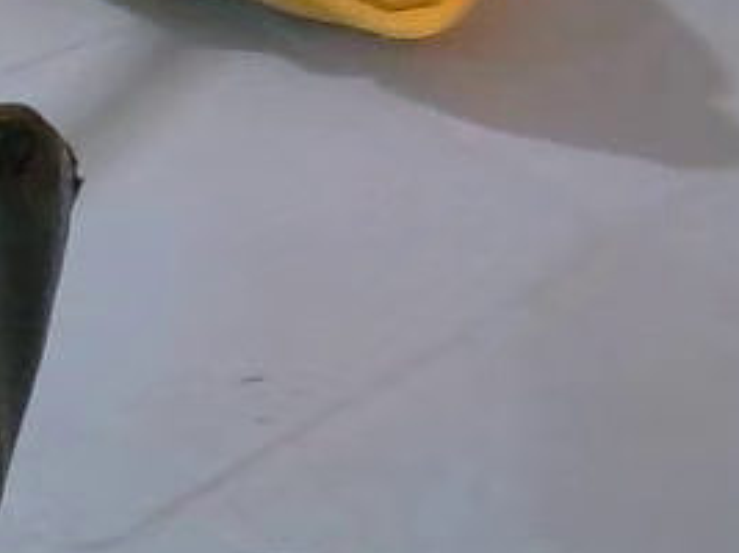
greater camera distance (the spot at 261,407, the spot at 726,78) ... spot at 726,78
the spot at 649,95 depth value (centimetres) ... 23.9
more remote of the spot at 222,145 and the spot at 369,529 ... spot at 222,145
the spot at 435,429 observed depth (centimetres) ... 17.4
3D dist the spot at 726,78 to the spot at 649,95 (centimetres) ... 2.0
